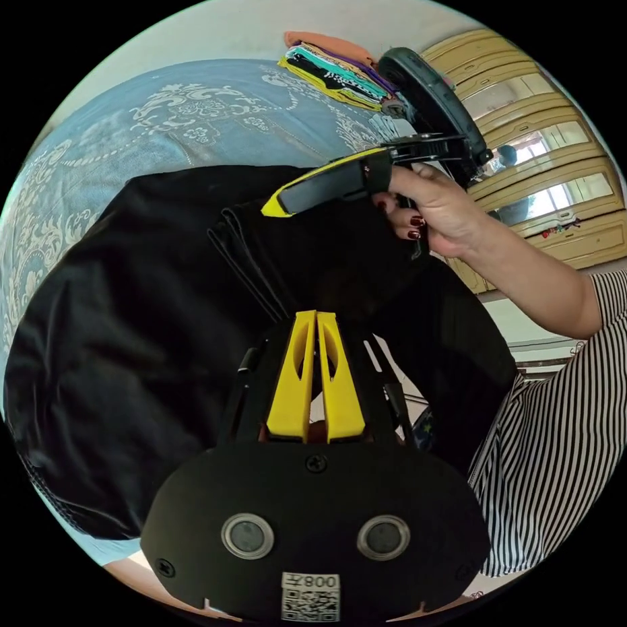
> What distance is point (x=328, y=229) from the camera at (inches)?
11.6 in
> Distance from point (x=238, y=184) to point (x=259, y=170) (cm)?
5.0 cm
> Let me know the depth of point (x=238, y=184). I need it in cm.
24.0 cm
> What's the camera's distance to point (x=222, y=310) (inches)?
8.5 in
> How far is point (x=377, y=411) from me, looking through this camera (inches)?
2.6 in
